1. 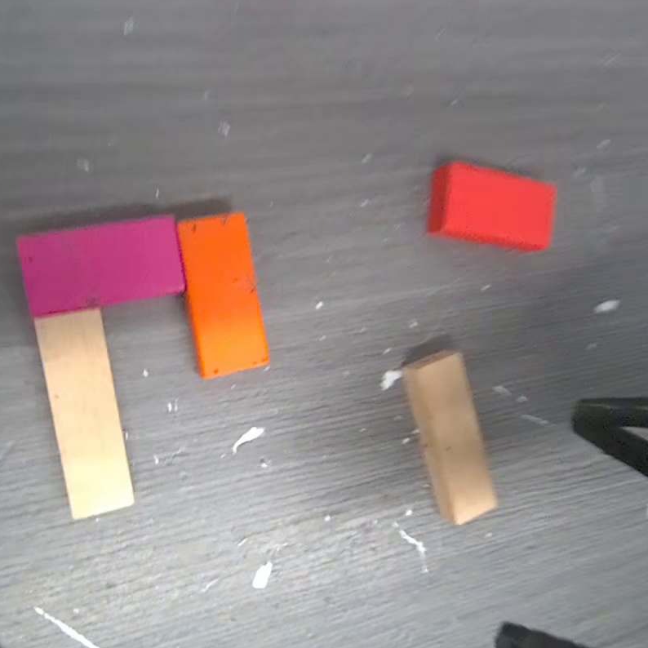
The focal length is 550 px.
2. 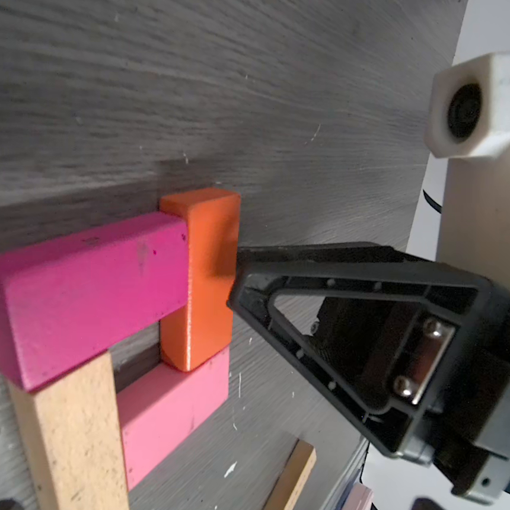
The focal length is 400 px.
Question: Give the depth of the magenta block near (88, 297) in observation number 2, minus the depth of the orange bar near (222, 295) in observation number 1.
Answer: -11.5 cm.

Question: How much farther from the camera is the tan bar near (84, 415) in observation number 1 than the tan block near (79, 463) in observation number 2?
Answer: 8.8 cm.

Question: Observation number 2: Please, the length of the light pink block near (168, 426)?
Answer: 5.7 cm.

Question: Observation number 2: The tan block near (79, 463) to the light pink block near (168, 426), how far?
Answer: 4.0 cm.

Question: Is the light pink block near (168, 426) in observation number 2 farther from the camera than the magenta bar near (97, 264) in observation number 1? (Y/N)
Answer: N.

